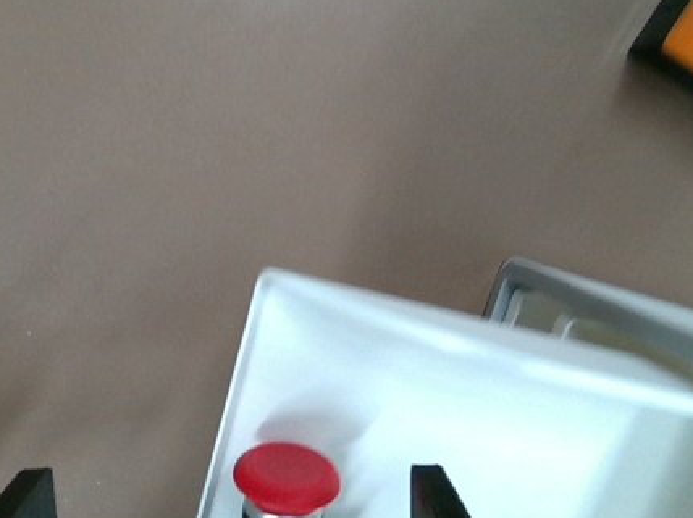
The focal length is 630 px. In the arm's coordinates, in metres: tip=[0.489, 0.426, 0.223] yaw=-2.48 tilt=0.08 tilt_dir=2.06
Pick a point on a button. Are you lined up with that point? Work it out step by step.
Button: pixel (283, 505)
Spot straight below the gripper: (245, 378)
Gap right in the picture ≈ 0.014 m
Gap up in the picture ≈ -0.035 m
Picture right, in the arm's axes = (cos(yaw), sin(yaw)) = (cos(-2.48), sin(-2.48)) = (-0.789, -0.614)
Picture up, in the arm's axes = (-sin(yaw), cos(yaw)) = (0.614, -0.789)
Move = gap right * picture right + gap up * picture up = 0.014 * (-0.789, -0.614) + (-0.035) * (0.614, -0.789) = (-0.033, 0.019) m
New position = tip + move = (0.489, 0.426) + (-0.033, 0.019) = (0.456, 0.445) m
Distance to move = sqrt((-0.033)^2 + 0.019^2) = 0.038 m
Lined up (within 0.02 m)? 0.038 >= 0.02, so no
